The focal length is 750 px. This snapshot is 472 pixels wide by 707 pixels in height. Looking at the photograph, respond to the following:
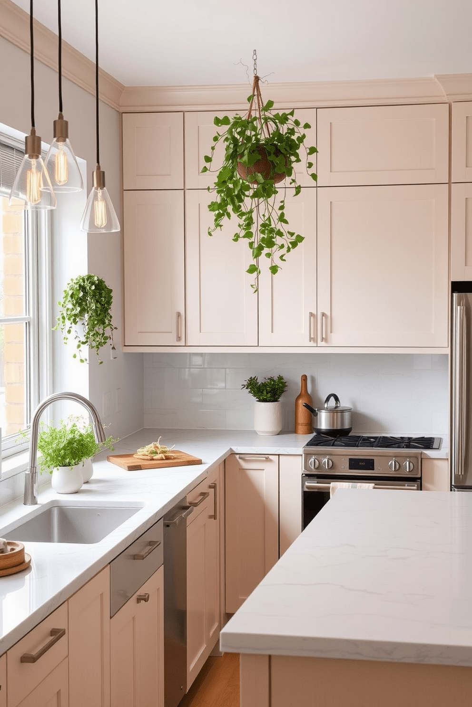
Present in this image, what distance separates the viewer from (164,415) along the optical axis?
14.7 ft

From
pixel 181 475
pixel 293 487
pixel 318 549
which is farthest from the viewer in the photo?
pixel 293 487

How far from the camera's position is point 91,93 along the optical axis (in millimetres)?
3518

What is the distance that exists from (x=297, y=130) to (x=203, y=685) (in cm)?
274

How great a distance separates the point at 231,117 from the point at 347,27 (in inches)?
38.2

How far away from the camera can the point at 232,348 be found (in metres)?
3.95

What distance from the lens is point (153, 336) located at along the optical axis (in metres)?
4.00

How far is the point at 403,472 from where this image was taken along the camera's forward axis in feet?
11.9

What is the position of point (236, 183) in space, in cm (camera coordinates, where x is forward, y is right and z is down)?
(246, 0, -56)

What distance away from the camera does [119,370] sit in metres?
4.02

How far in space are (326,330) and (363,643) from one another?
2.65 metres

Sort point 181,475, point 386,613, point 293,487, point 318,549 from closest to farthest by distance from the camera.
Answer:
1. point 386,613
2. point 318,549
3. point 181,475
4. point 293,487

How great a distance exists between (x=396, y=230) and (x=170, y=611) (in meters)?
2.13

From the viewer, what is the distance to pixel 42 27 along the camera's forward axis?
2928 mm

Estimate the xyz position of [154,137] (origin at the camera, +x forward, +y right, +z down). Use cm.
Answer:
(392, -43, -113)

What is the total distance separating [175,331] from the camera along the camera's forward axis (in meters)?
3.98

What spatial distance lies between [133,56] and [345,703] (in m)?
2.89

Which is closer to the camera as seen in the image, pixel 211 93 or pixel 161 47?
pixel 161 47

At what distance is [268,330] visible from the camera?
3906 millimetres

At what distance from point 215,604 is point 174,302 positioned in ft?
5.06

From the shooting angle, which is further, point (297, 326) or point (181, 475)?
point (297, 326)

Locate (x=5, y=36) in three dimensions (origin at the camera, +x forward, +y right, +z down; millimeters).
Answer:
(2680, -825, -1137)
